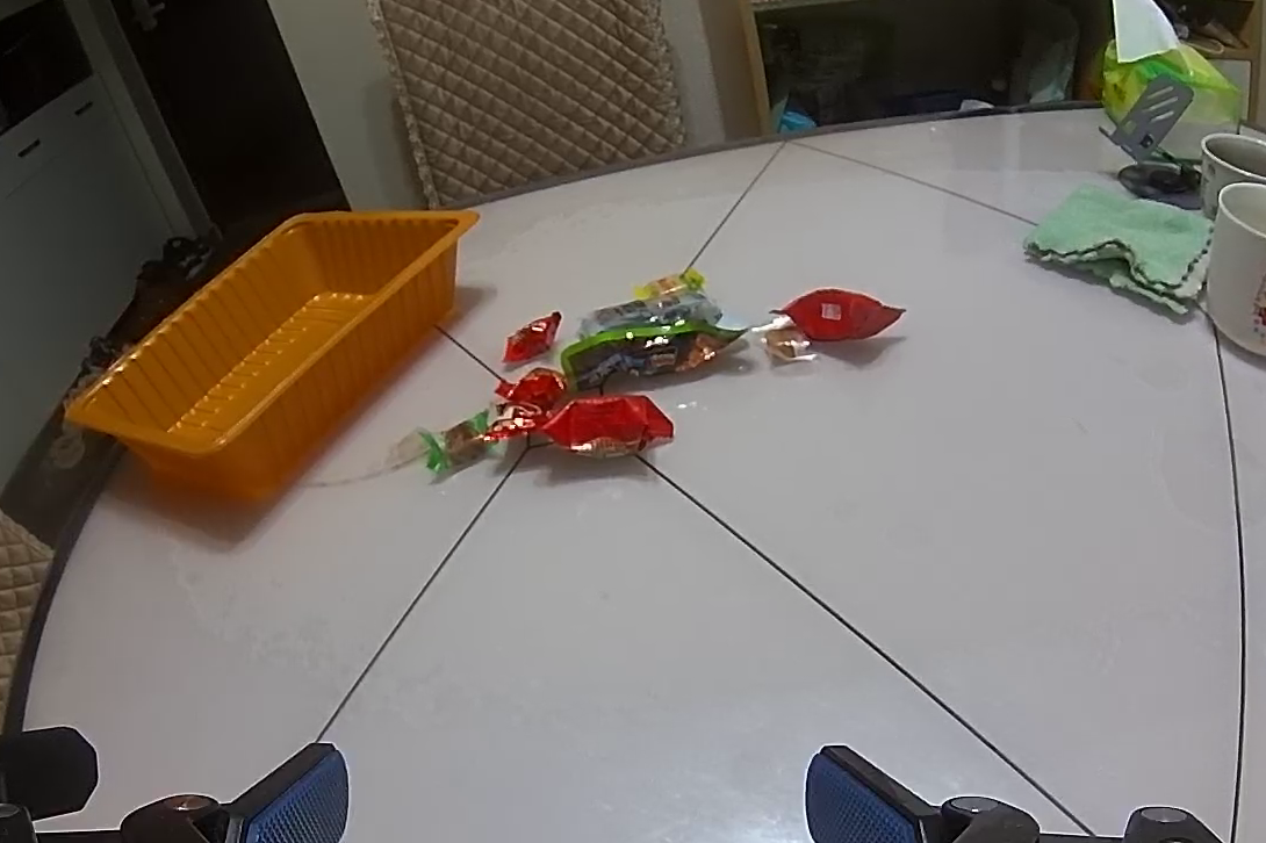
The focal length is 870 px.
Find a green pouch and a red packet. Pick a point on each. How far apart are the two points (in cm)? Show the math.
Green pouch: pixel (651, 352), depth ≈ 48.6 cm
Red packet: pixel (610, 424), depth ≈ 44.3 cm
Gap in the image plane ≈ 5.4 cm
Depth gap = 48.6 − 44.3 = 4.3 cm
Straight-line distance = √(gap in the image plane² + depth gap²) = √(5.4² + 4.3²) = 6.9 cm
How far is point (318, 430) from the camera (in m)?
0.541
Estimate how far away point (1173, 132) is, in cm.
49.9
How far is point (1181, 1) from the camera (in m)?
0.950
